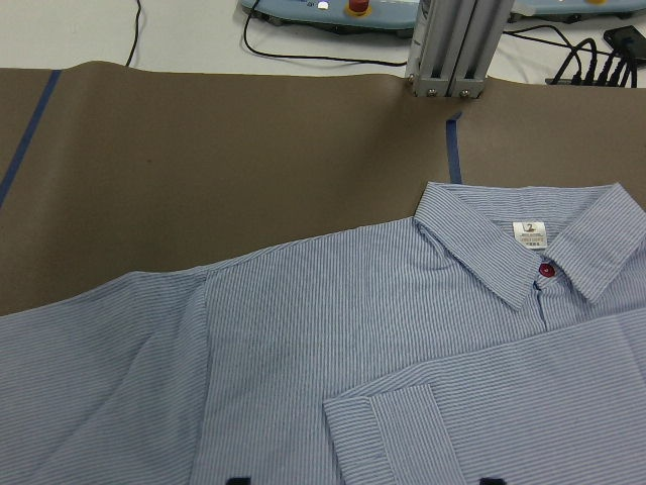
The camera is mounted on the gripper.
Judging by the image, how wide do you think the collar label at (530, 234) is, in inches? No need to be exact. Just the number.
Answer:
1
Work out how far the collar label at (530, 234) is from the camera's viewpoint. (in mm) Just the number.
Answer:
386
